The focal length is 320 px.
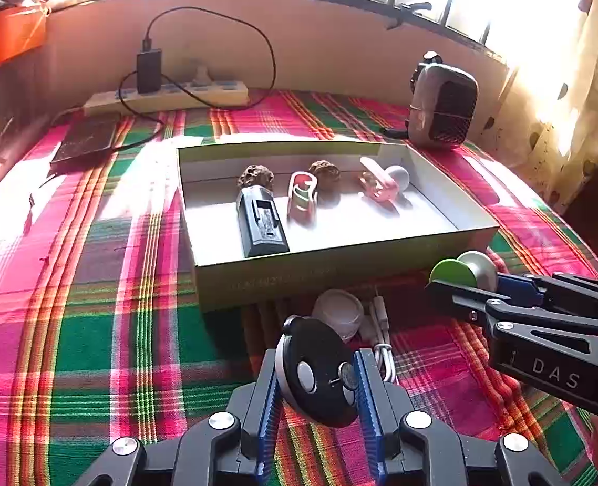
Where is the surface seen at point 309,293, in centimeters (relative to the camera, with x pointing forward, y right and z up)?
(19.5, 0.6, -3.1)

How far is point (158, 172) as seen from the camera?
0.29m

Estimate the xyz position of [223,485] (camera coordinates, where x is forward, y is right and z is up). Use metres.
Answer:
(0.057, -0.018, -0.054)

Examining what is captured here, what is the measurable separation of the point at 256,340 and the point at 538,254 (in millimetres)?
316

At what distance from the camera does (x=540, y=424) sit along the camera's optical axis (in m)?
0.14

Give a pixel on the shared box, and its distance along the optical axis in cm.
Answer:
(317, 277), 18.8 cm

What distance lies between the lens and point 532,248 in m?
0.29

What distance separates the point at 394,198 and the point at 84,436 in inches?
12.12

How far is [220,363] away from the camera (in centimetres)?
15.4

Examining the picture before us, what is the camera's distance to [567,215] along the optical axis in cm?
72.3

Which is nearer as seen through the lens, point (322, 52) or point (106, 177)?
point (106, 177)

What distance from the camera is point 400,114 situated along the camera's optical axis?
1.923ft

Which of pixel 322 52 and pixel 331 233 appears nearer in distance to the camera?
pixel 331 233

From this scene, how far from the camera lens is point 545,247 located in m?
0.30

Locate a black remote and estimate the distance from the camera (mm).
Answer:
(317,370), 101 mm

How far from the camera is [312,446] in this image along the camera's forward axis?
12.7 cm

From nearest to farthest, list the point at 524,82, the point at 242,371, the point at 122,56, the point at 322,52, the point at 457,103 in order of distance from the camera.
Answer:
1. the point at 242,371
2. the point at 457,103
3. the point at 122,56
4. the point at 322,52
5. the point at 524,82

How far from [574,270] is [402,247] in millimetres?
273

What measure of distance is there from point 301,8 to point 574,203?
0.88 meters
